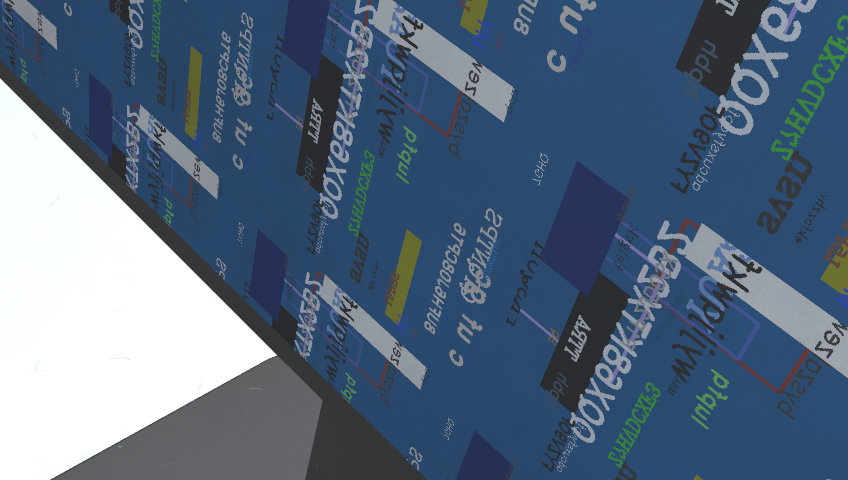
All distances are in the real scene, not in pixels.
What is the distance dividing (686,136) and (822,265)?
0.036 meters

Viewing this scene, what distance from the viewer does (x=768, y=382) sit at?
0.224m

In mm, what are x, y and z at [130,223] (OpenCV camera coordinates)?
(-155, -9, 566)

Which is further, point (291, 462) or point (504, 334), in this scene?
point (291, 462)

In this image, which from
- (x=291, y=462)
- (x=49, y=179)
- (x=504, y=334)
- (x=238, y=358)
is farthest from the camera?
(x=49, y=179)

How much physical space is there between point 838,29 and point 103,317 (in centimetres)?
40.7

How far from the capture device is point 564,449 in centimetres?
27.8

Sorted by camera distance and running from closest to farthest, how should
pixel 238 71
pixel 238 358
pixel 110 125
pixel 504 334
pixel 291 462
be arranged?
pixel 504 334
pixel 238 71
pixel 110 125
pixel 291 462
pixel 238 358

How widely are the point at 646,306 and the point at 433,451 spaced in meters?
0.106

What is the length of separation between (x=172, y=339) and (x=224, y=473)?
0.285 feet

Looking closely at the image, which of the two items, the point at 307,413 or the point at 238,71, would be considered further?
the point at 307,413

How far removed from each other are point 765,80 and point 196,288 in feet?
1.281

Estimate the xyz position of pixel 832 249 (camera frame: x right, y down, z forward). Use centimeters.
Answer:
(7.7, 0.2, 20.2)

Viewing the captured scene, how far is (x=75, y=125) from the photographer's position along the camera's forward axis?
1.352 feet

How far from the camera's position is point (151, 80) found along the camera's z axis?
358mm

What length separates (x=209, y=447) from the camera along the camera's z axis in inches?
18.20

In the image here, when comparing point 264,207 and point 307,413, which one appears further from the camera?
point 307,413

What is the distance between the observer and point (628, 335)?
0.811ft

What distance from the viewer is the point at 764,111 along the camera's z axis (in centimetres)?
20.1

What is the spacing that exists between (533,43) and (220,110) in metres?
0.133

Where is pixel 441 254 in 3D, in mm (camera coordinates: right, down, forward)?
(5, 4, 284)

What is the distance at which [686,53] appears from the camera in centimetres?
20.8

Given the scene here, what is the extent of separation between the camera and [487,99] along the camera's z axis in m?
0.251
